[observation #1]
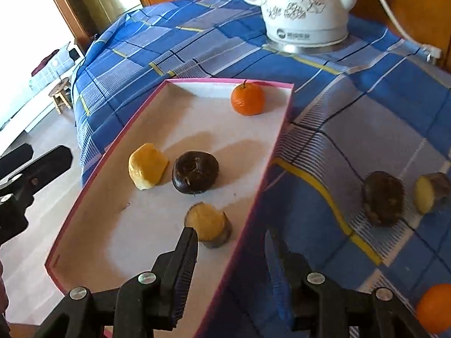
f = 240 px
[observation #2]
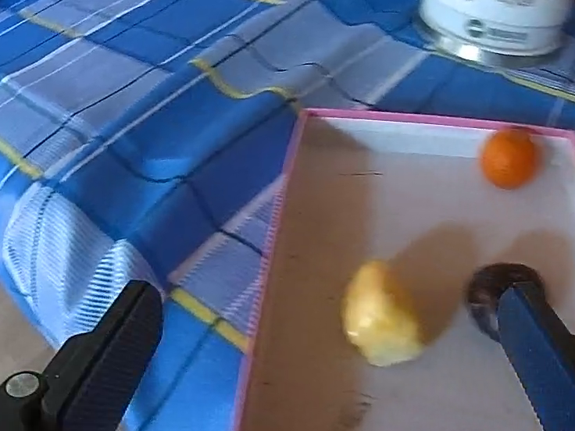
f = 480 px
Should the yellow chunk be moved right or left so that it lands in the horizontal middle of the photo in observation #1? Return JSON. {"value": "right"}
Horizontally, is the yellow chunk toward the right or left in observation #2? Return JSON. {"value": "right"}
